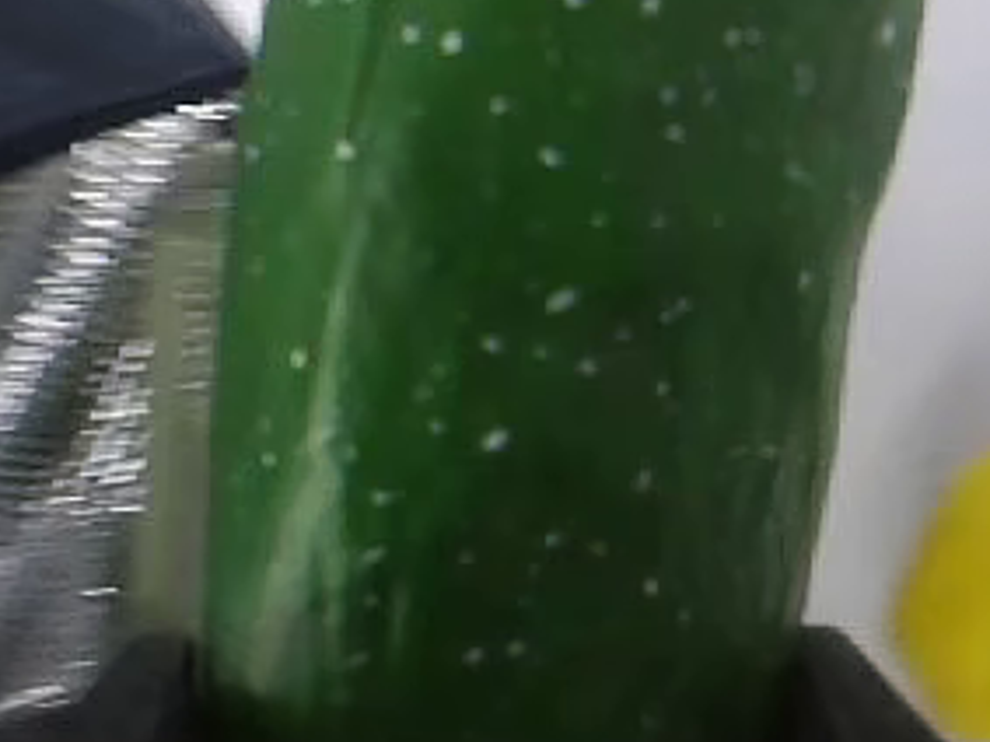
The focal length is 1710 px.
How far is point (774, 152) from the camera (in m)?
0.10
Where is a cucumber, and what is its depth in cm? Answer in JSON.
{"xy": [571, 120], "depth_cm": 9.4}
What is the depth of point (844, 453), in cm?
39.3
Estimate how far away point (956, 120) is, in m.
0.39
